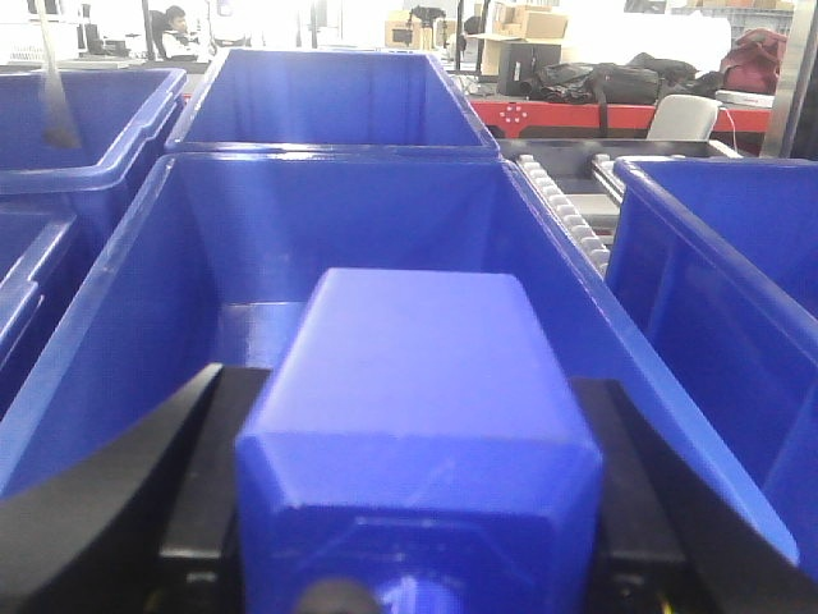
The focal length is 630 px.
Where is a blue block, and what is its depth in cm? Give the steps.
Pixel: (416, 409)
Endpoints: (237, 441), (594, 441)
Apparent span = 594 - 237 = 357 px
True span ≈ 4.1 cm
Depth = focal length × true span / apparent span = 630 × 4.1 / 357 = 7.2 cm
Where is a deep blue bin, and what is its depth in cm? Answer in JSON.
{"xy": [372, 236], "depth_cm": 66.1}
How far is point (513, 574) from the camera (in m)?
0.069
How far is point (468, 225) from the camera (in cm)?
66.3
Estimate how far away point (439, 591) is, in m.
0.069
